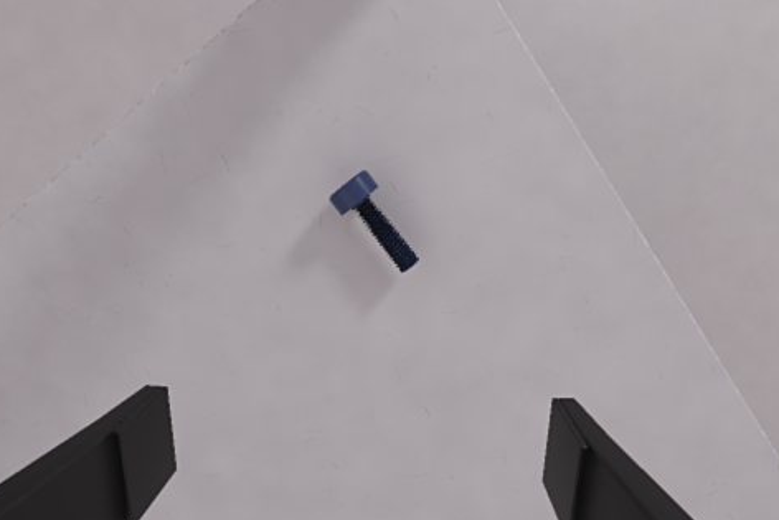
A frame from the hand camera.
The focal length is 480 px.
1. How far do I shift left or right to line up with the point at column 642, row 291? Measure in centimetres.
21.7 cm to the right
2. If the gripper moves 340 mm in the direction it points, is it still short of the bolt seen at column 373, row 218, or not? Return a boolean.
false
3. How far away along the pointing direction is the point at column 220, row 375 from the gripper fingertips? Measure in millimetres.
296 mm
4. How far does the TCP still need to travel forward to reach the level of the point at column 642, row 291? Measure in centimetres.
30.2 cm
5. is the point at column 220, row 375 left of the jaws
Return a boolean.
true
